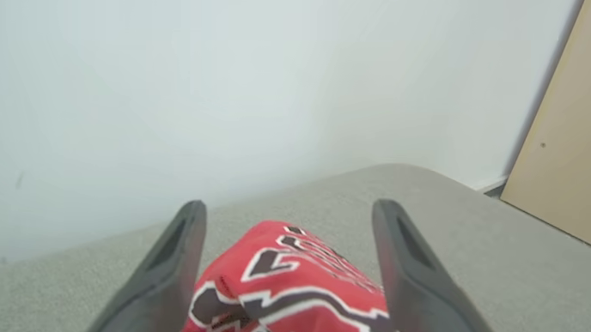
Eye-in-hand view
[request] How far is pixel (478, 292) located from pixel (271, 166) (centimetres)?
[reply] Roughly 36.4 cm
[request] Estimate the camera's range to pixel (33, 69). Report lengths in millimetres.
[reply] Roughly 375 mm
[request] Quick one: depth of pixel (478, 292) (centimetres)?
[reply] Roughly 33.8 cm
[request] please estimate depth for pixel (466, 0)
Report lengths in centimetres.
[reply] Roughly 77.2 cm
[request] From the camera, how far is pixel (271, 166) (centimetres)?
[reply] Roughly 63.0 cm
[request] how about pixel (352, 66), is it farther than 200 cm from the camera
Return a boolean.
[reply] False
